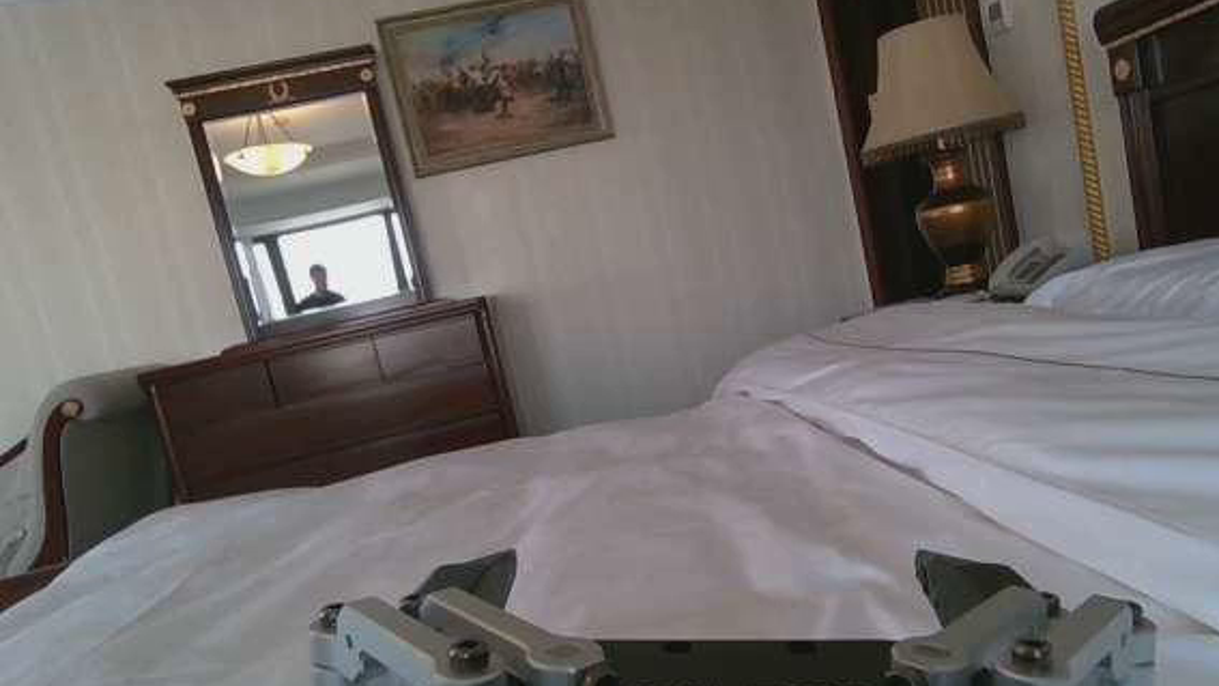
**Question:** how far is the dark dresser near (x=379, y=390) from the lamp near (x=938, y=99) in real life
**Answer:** 6 feet

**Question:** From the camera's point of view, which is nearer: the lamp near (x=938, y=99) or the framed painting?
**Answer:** the lamp

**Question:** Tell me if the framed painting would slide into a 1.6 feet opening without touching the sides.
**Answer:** no

